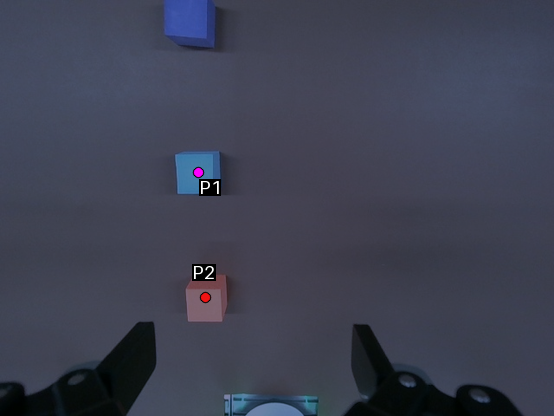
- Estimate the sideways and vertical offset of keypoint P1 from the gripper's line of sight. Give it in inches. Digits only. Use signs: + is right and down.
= (-4.3, -3.0)
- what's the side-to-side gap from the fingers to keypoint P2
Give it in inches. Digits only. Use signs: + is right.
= -4.4
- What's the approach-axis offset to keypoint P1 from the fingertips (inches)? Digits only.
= 14.4
